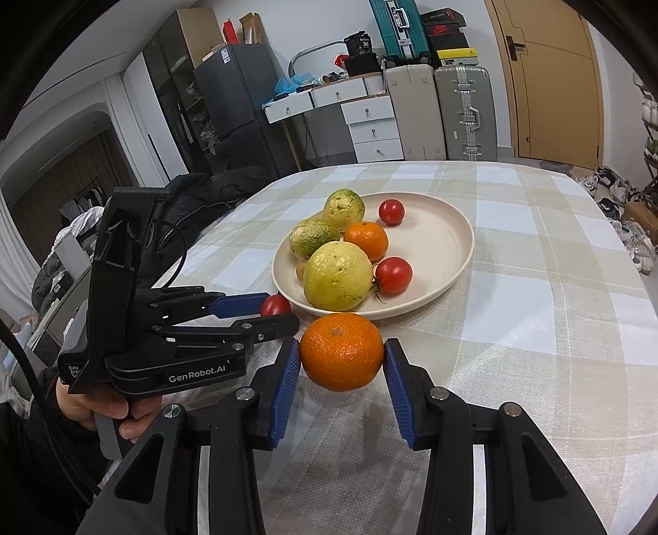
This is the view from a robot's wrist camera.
Distance between the surface at [256, 407] and the surface at [492, 282] please
(Unit: meters) Digits only. -> 0.213
Distance between the surface at [365, 146] and the surface at [483, 151] please
(Unit: meters) Digits only. -> 0.960
Distance between the surface at [495, 373] and the surface at [288, 150] please
(Unit: meters) Digits only. -> 2.862
Is it more than 0.04 metres from the camera to the surface at [256, 407]? Answer yes or no. -> Yes.
How much larger is the depth of the surface at [288, 150] than that of the surface at [483, 151] in meters? Digits only. -> 0.985
How far back from the lens is the surface at [433, 419] in meters? Digits only. -> 0.070
What is the depth value of the surface at [495, 373] in meters? Digits only. -> 0.142
Give the depth of the surface at [492, 282] relative to the camera. (Unit: meters) Digits only. -> 0.200
